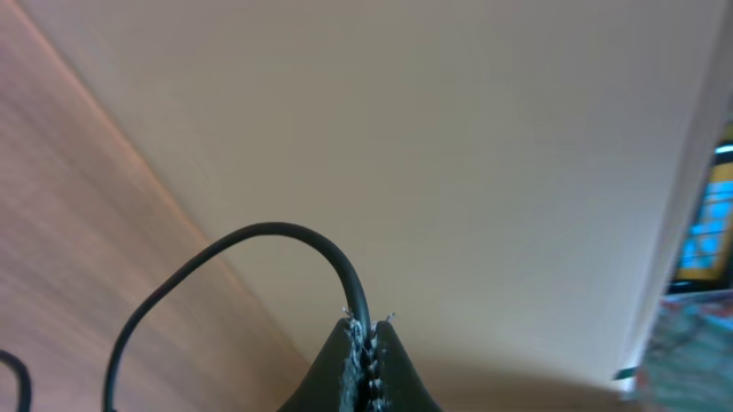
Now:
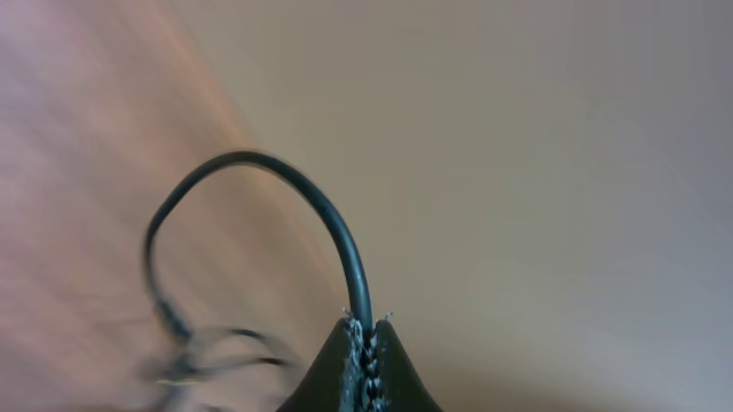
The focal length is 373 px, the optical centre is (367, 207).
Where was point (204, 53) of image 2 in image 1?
[75, 16]
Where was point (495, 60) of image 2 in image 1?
[395, 43]
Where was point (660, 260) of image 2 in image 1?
[542, 234]
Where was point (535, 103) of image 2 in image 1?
[433, 88]
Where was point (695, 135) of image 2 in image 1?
[567, 122]
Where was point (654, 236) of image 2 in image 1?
[538, 212]
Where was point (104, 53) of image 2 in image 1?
out of view
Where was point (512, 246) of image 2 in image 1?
[418, 226]
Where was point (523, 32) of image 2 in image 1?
[420, 18]
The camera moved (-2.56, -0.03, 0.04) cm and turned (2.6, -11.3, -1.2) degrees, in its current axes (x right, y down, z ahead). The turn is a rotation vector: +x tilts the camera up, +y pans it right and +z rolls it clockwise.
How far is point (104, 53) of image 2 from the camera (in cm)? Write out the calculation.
Match in image 1: out of view, so can't triangulate
Depth by eye ≈ 44.5 cm
